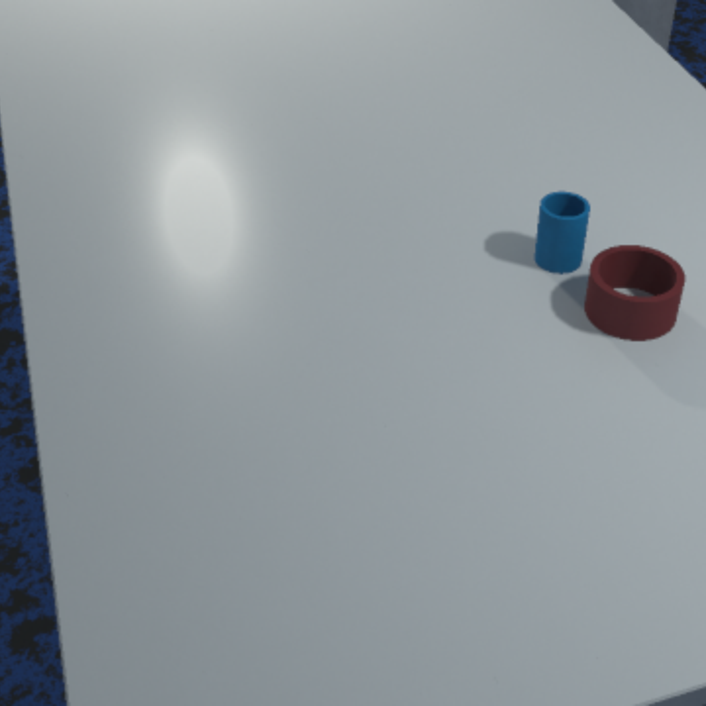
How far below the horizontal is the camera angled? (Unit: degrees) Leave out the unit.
41

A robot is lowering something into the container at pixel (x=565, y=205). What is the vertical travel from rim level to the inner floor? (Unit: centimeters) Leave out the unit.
6.4

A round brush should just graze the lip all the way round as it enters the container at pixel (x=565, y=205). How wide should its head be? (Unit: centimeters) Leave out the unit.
4.2

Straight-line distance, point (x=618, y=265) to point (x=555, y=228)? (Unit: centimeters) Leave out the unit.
7.3

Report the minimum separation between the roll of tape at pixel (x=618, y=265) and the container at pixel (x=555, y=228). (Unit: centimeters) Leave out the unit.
3.4

